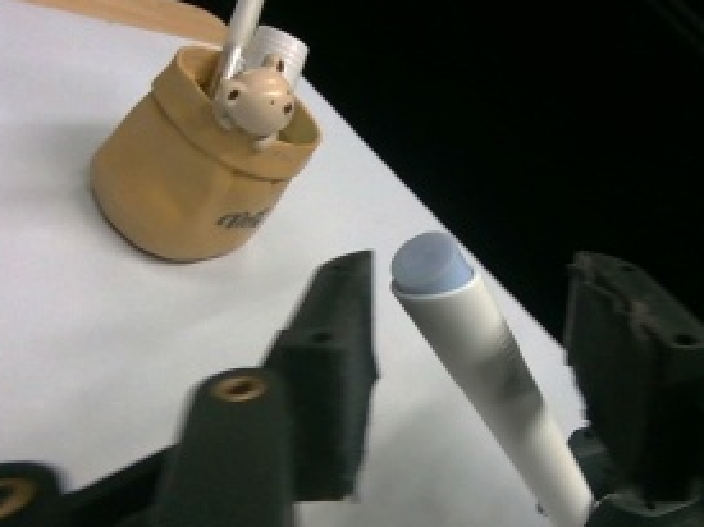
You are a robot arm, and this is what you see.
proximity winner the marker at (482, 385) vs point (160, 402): The marker at (482, 385).
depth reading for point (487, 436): 32.6cm.
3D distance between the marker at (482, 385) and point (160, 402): 15.5cm.
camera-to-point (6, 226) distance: 23.1cm.
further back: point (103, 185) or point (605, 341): Point (103, 185).
